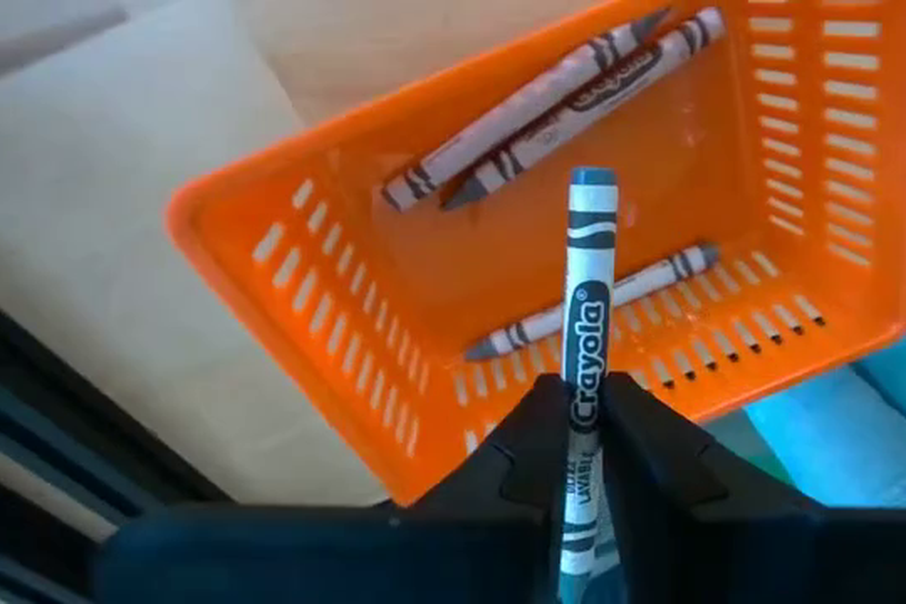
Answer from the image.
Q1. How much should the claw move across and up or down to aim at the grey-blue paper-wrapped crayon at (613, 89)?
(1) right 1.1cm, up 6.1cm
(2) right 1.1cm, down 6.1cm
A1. 1

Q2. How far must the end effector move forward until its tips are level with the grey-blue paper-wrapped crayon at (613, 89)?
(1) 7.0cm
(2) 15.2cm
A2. 1

